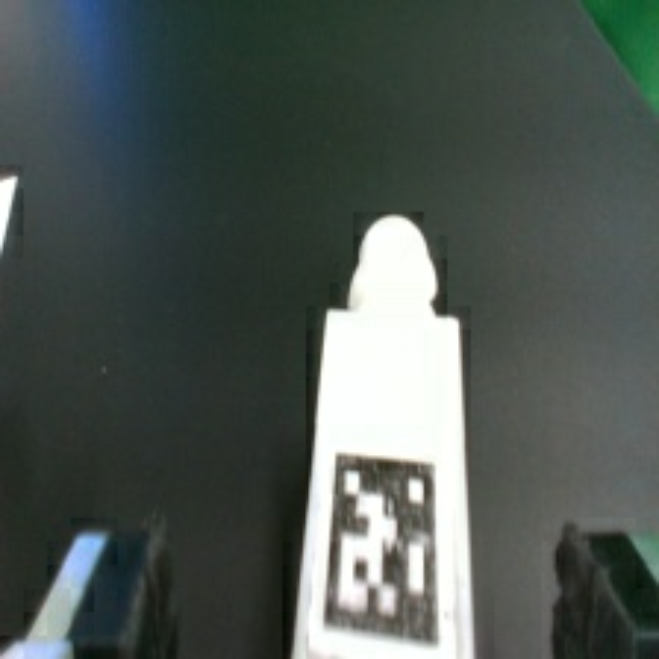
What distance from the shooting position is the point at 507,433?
0.430ft

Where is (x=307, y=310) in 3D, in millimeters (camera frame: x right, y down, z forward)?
(-9, -3, 154)

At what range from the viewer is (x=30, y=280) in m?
0.169

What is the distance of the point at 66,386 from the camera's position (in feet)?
0.487

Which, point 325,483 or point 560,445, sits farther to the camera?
point 560,445

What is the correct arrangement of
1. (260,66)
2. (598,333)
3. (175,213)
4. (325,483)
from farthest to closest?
(260,66), (175,213), (598,333), (325,483)

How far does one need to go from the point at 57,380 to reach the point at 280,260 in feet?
0.247

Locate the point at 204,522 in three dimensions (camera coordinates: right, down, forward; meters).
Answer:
(-0.035, 0.030, 0.127)

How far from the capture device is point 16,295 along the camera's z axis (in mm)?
167

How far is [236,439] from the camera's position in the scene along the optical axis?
0.136 m

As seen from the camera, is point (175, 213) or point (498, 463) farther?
point (175, 213)

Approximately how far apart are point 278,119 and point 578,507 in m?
0.140

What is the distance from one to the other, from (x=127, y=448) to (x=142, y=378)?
15 mm

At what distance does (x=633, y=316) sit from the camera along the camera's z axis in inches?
5.67

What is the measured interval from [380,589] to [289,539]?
4.3 centimetres

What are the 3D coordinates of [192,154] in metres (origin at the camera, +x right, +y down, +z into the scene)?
(-0.059, -0.040, 0.193)

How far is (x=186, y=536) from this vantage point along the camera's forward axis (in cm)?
12.5

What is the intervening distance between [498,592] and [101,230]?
155 mm

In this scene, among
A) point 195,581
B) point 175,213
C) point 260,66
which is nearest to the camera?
point 195,581

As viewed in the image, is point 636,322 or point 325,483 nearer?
point 325,483

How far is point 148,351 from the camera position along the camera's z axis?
15.2 cm

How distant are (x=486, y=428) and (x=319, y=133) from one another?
0.326 ft

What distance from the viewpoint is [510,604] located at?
11.2 centimetres
